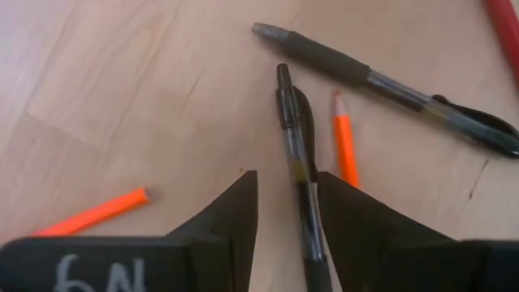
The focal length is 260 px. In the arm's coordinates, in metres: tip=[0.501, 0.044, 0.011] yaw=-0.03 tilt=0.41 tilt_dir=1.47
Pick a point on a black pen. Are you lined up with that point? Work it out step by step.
Black pen: pixel (294, 146)
Where the gripper would land: (281, 186)
Offset right in the picture ≈ 0.005 m
Offset up in the picture ≈ 0.018 m
Picture right, in the arm's axes = (cos(yaw), sin(yaw)) = (cos(-0.03), sin(-0.03)) = (1.000, -0.030)
Picture up, in the arm's axes = (-sin(yaw), cos(yaw)) = (0.030, 1.000)
Move = offset right × picture right + offset up × picture up = 0.005 × (1.000, -0.030) + 0.018 × (0.030, 1.000) = (0.006, 0.018) m
Goal = tip + move = (0.501, 0.044) + (0.006, 0.018) = (0.507, 0.062) m
Distance to move = √(0.006² + 0.018²) = 0.019 m
Lined up (within 0.02 m)? 0.019 < 0.02, so yes
